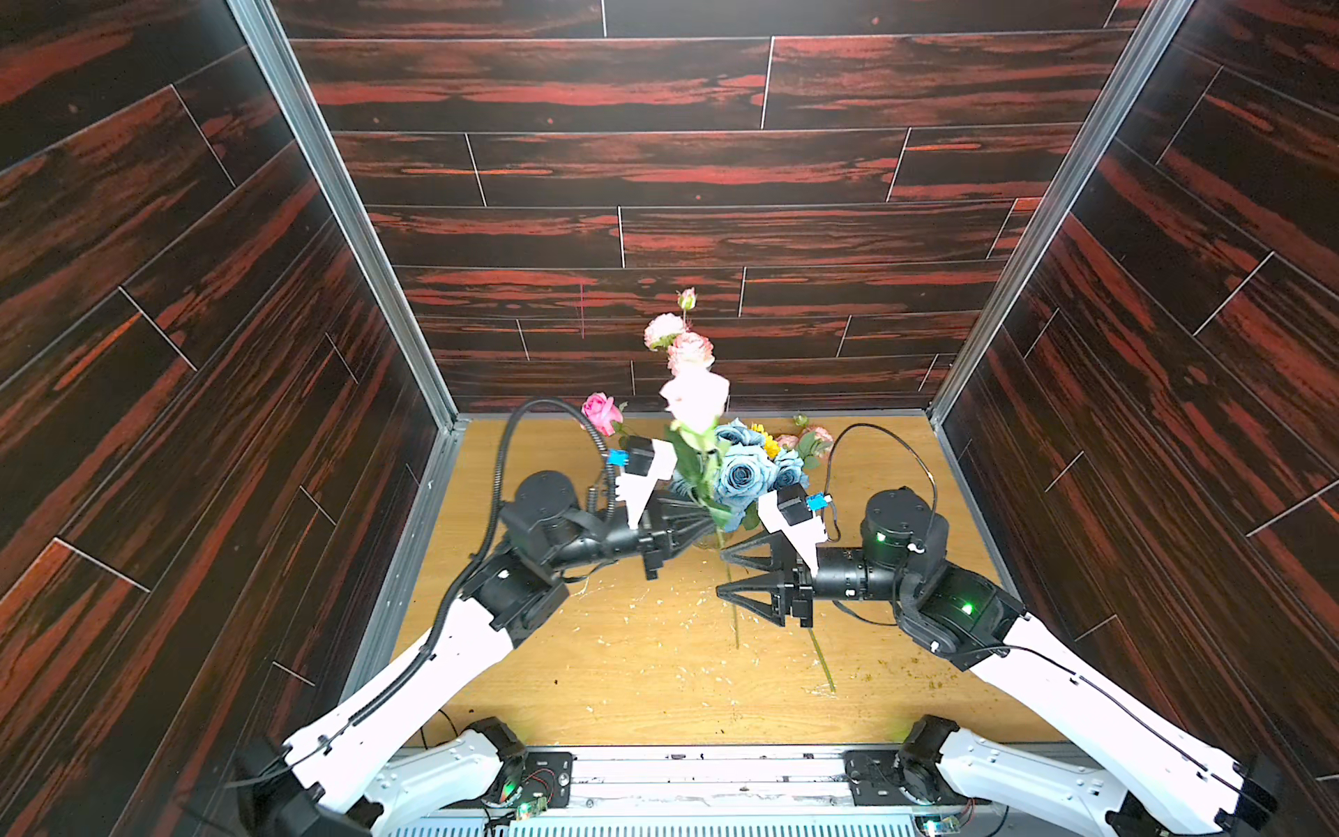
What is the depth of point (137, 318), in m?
0.536
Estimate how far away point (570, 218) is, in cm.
87.7
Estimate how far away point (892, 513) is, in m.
0.482
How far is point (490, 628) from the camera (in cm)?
47.6
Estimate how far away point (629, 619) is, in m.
0.909
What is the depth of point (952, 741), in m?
0.642
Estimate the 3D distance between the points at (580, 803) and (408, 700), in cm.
42.6
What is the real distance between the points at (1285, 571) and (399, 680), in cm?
90.8
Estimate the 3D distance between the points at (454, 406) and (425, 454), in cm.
13.1
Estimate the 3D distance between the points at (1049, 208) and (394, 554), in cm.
136.1
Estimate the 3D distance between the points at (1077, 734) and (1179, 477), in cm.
44.0
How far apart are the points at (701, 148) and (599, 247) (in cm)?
23.7
